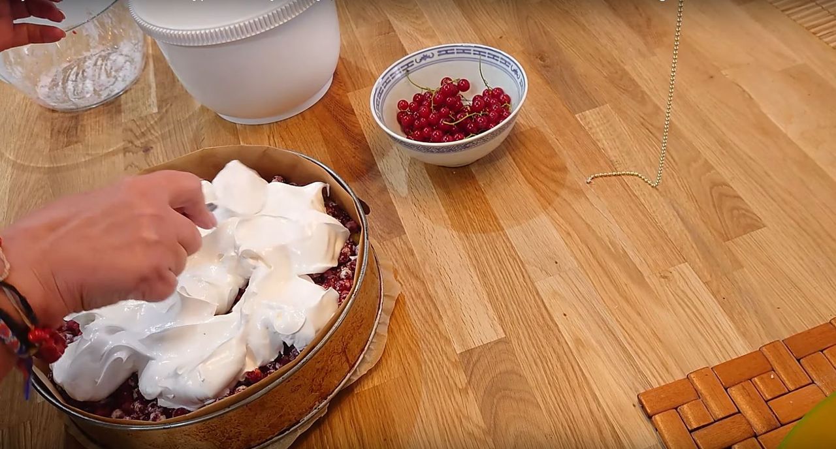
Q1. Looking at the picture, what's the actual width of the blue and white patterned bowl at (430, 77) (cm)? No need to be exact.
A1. approximately 13 cm

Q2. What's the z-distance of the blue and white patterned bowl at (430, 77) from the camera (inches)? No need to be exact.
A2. approximately 29 in

